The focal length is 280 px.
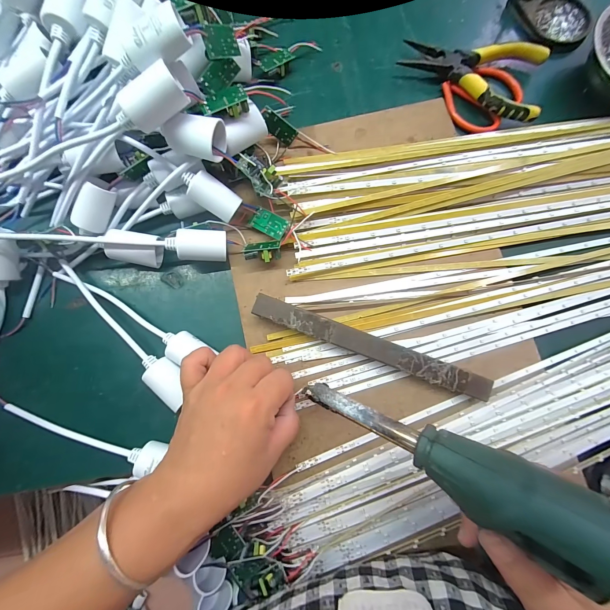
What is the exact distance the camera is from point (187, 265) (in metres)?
0.280

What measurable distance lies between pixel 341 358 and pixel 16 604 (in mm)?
244

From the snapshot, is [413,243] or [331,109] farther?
[331,109]

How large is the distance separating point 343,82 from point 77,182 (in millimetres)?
286

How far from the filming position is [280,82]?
30.7 cm

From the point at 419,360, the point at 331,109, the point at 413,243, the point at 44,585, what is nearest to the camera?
the point at 44,585

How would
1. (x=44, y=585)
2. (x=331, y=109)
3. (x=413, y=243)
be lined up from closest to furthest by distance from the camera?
(x=44, y=585), (x=413, y=243), (x=331, y=109)

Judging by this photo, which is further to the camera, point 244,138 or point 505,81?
point 505,81

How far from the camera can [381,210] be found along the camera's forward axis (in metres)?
0.269

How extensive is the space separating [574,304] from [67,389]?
0.480 metres

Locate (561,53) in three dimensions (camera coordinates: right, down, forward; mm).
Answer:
(293, -287, 316)

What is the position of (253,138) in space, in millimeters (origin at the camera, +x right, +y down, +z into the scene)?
(-47, -150, 249)

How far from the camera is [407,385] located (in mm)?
256

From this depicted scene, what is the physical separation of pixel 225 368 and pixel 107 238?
0.161 m

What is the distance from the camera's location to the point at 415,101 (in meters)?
0.304

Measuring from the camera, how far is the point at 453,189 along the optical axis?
0.871 ft

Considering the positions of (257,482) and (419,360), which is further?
(419,360)

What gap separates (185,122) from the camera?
21.3 centimetres

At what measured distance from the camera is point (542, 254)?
0.895 feet

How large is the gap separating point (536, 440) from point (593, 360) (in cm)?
9.0

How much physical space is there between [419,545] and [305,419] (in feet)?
0.455

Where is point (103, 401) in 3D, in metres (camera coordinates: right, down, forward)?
(-0.187, 0.089, 0.255)

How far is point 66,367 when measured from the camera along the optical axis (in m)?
0.263
